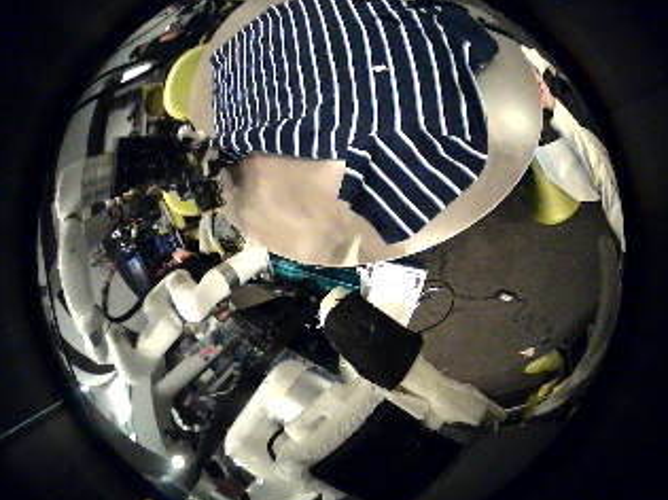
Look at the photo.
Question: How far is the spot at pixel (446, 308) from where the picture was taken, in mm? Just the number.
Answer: 1053

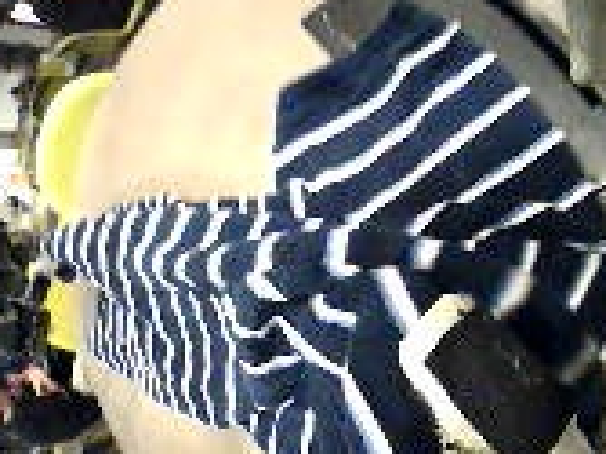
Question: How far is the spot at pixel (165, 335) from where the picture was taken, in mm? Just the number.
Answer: 237

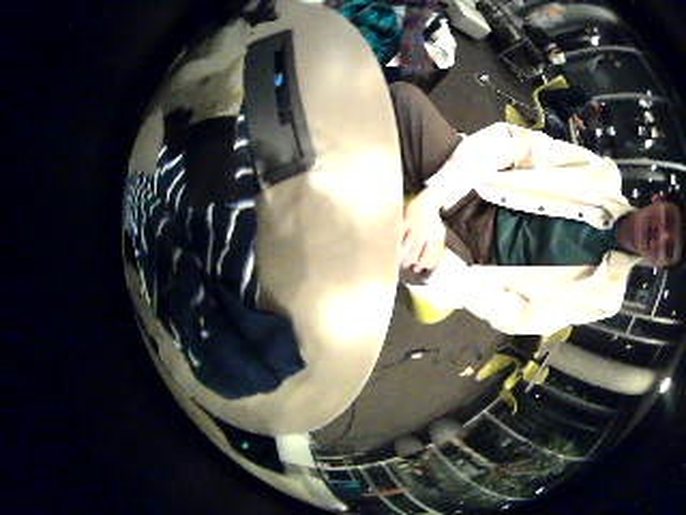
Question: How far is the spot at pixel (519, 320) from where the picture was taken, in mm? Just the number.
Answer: 307

